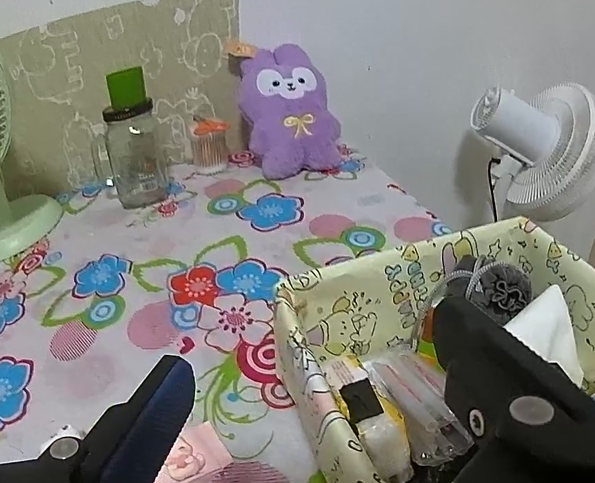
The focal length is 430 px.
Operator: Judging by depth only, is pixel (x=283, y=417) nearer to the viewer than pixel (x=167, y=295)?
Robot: yes
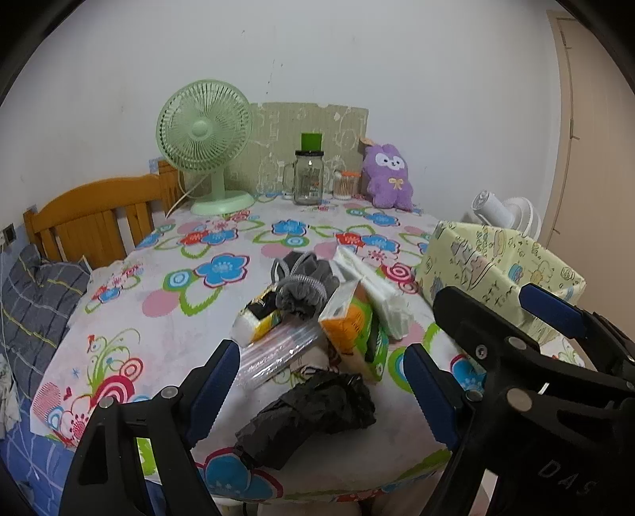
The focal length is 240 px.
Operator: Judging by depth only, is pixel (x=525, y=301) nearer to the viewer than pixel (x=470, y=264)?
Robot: yes
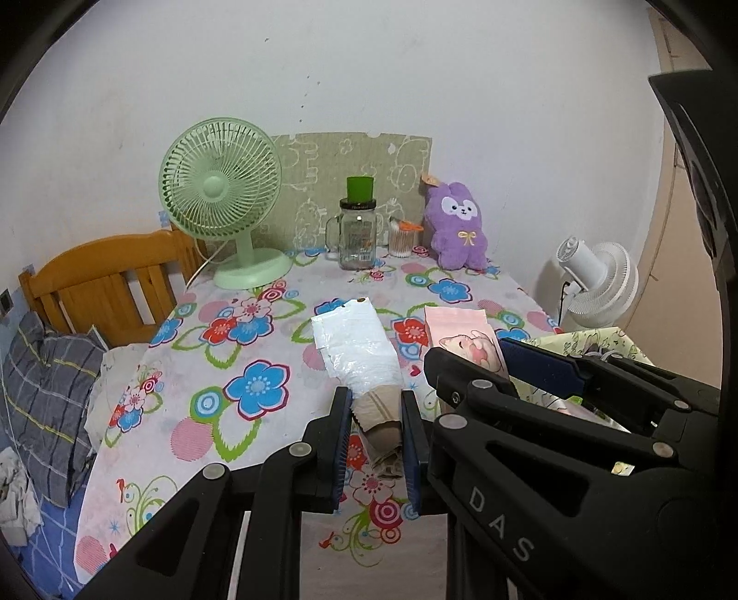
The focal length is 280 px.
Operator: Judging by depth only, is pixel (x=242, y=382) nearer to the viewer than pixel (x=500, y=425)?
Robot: no
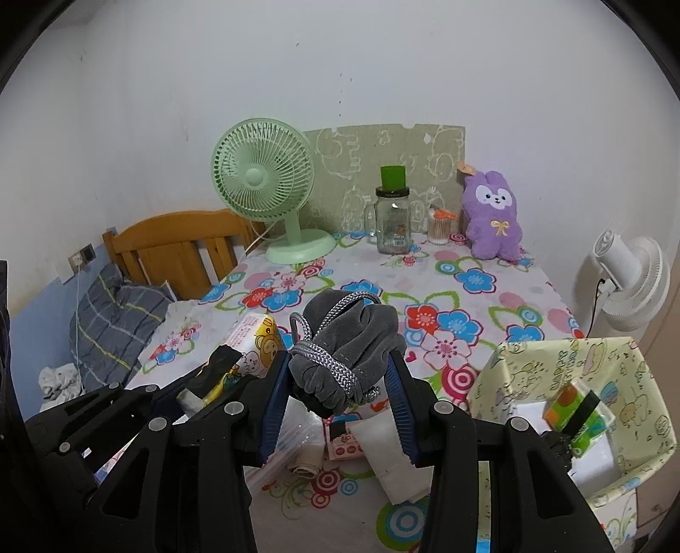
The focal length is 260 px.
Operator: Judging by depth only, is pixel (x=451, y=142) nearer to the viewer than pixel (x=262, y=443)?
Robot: no
